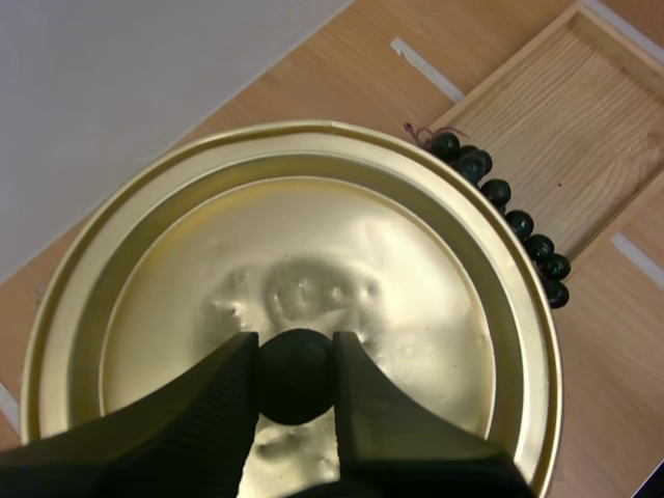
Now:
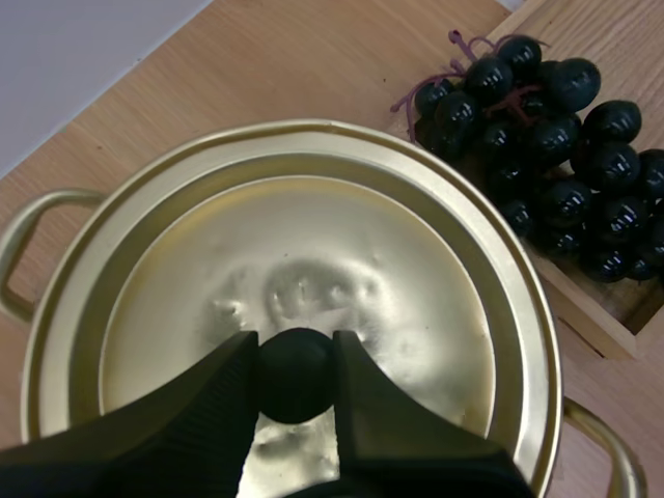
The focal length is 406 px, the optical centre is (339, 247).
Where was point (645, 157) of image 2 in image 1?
[511, 215]
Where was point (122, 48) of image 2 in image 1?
[187, 115]
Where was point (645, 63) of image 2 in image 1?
[539, 146]
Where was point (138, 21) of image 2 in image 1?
[198, 96]
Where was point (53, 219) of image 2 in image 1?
hidden
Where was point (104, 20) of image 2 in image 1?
[174, 94]
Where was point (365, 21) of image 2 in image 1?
[354, 104]
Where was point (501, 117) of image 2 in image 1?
hidden
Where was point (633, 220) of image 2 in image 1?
hidden
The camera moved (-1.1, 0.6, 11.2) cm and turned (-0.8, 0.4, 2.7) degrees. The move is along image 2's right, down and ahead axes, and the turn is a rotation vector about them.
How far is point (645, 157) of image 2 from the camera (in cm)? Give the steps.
Match in image 1: (511, 215)
Lens distortion: small
Corrected for the turn = (511, 215) rotated by (0.8, -0.4, -2.7) degrees = (506, 201)
Shift in x = 506 - 645 = -139 px
Pixels from centre = 506 - 339 = 167 px
Depth = (focal length * move right - pixels from centre * move ahead) / shift = (406 * (-1.1) - 167 * 11.2) / (-139) = (-446.6 - 1870.4) / (-139) = -2317 / (-139) = 16.7 cm
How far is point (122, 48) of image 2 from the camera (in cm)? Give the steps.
Match in image 1: (187, 115)
Lens distortion: small
Corrected for the turn = (187, 115) rotated by (0.8, -0.4, -2.7) degrees = (177, 116)
Shift in y = 116 - 48 = 68 px
Pixels from centre = 116 - 247 = -131 px
Depth = (focal length * move down - pixels from centre * move ahead) / shift = (406 * 0.6 - (-131) * 11.2) / 68 = (243.6 - (-1467.2)) / 68 = 1710.8 / 68 = 25.2 cm
